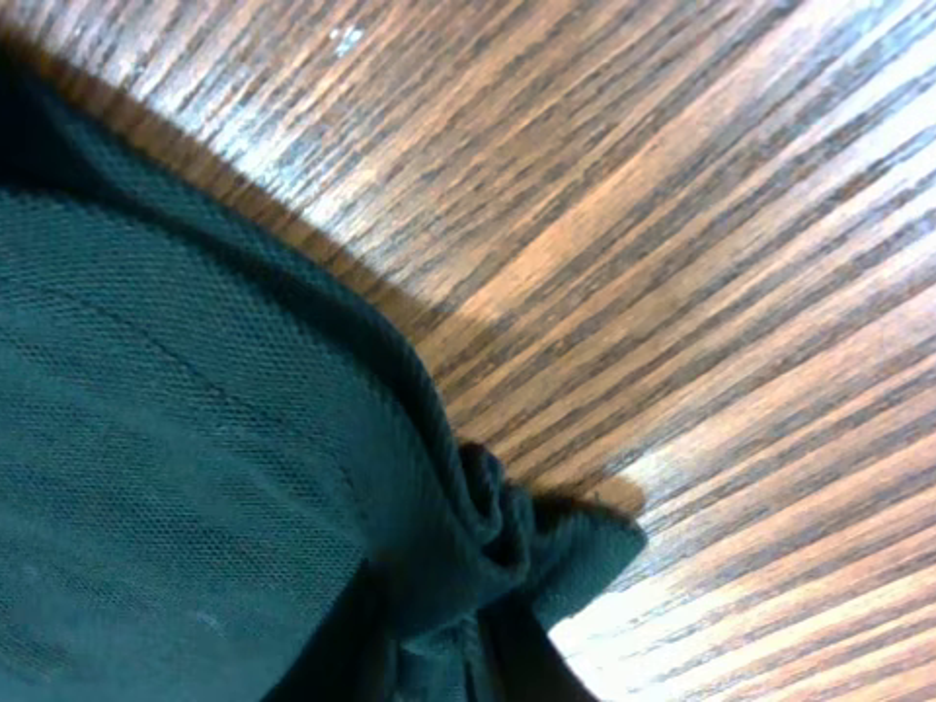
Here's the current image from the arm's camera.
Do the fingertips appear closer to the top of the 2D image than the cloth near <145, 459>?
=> no
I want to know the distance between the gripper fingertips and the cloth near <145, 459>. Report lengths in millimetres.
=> ~46 millimetres
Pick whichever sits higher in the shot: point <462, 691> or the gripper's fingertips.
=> the gripper's fingertips
